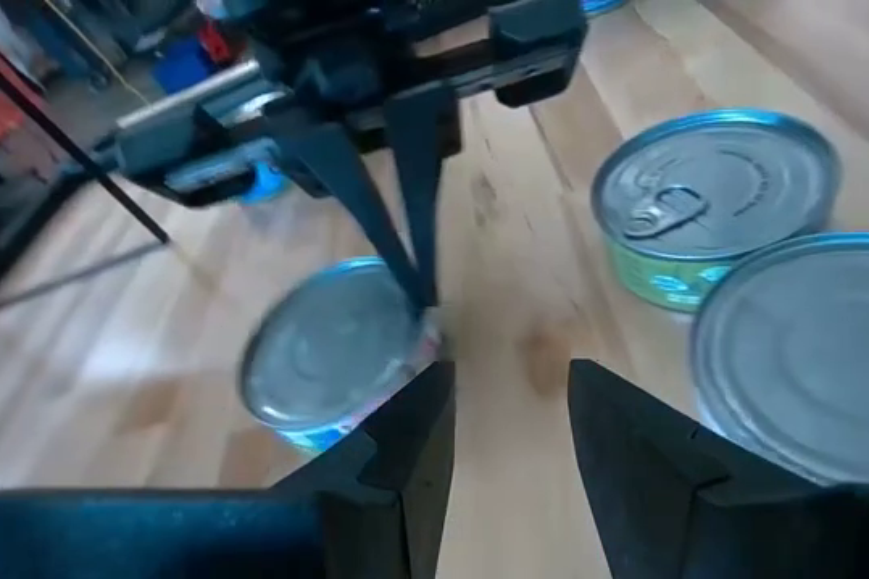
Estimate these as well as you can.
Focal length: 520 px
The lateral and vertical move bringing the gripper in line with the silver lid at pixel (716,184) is 8.2 cm right and 2.7 cm up.
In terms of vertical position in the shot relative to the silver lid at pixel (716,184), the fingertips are further down.
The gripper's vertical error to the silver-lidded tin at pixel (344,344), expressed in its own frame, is 3.7 cm down.
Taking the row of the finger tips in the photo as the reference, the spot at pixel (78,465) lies below it.
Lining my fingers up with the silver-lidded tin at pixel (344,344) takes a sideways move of 6.2 cm left.
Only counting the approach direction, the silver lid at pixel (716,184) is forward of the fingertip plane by 10.3 cm.
